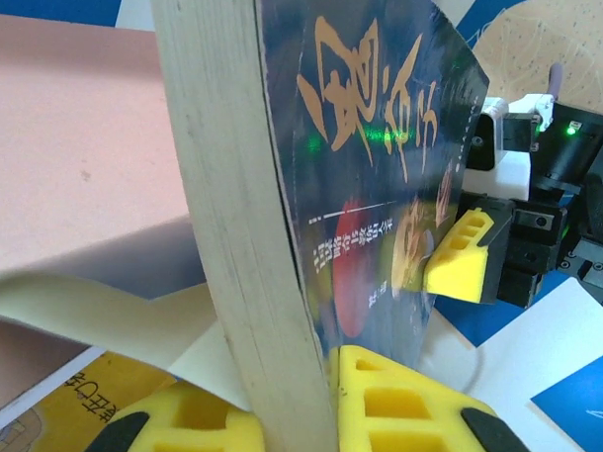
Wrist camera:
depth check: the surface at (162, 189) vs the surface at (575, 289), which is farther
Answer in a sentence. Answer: Between the surface at (162, 189) and the surface at (575, 289), the more distant from the lens is the surface at (575, 289).
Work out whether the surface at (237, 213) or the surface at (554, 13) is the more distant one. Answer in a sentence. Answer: Out of the surface at (237, 213) and the surface at (554, 13), the one further from the camera is the surface at (554, 13).
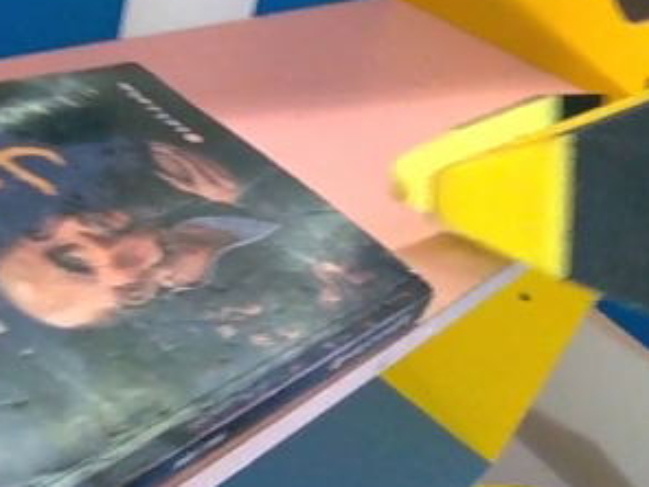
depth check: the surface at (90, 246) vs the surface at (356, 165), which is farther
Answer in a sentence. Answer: Between the surface at (90, 246) and the surface at (356, 165), the more distant from the lens is the surface at (356, 165).
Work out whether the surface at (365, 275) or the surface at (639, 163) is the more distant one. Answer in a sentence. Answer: Out of the surface at (365, 275) and the surface at (639, 163), the one further from the camera is the surface at (365, 275).
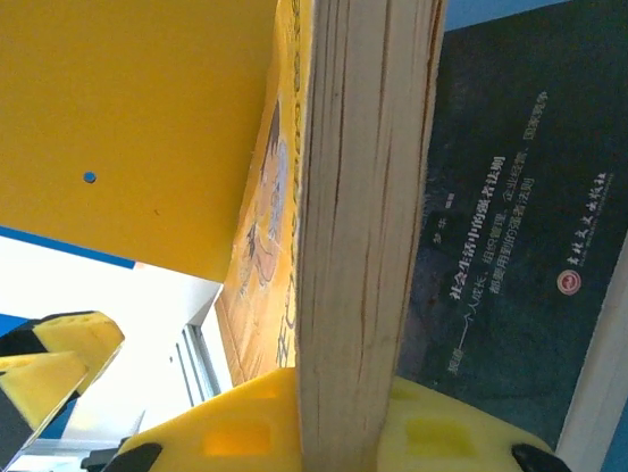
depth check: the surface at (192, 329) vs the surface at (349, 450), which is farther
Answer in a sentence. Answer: Between the surface at (192, 329) and the surface at (349, 450), the more distant from the lens is the surface at (192, 329).
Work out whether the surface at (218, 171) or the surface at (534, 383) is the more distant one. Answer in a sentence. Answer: Out of the surface at (218, 171) and the surface at (534, 383), the one further from the camera is the surface at (218, 171).
